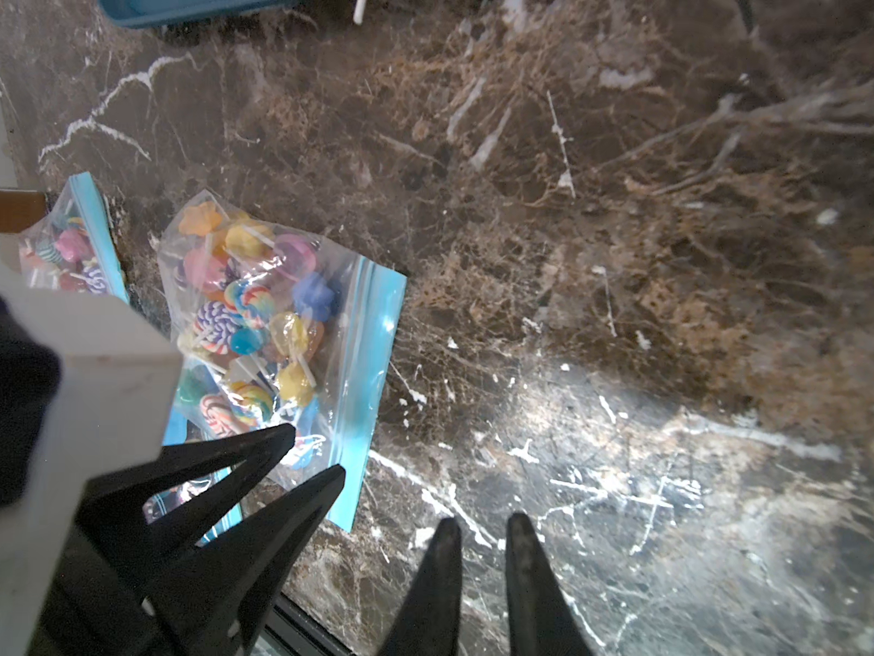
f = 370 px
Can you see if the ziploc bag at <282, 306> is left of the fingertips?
Yes.
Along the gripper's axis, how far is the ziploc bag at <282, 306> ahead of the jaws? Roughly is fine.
5 inches.
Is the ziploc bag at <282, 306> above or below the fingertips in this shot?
Above.
